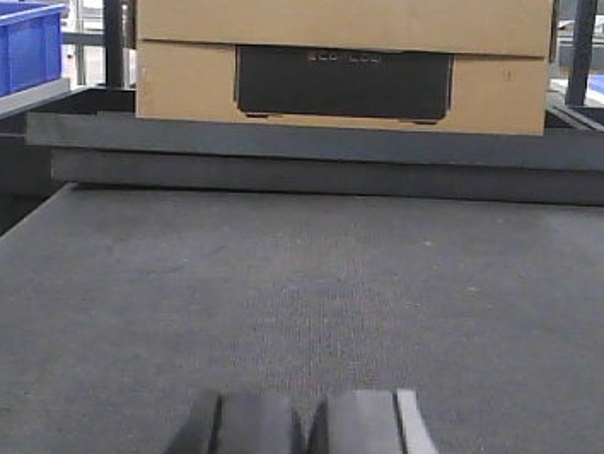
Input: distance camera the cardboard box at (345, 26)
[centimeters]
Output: I'd estimate 91.1 centimeters.
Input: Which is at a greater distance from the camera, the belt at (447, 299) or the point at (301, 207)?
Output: I'd go with the point at (301, 207).
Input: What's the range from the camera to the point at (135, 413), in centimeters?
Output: 47.5 centimeters.
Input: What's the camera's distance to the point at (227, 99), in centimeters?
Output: It's about 93.1 centimeters away.
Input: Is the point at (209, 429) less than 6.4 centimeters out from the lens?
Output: no
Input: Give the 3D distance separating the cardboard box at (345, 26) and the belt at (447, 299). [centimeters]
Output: Around 37.9 centimeters, point to point.
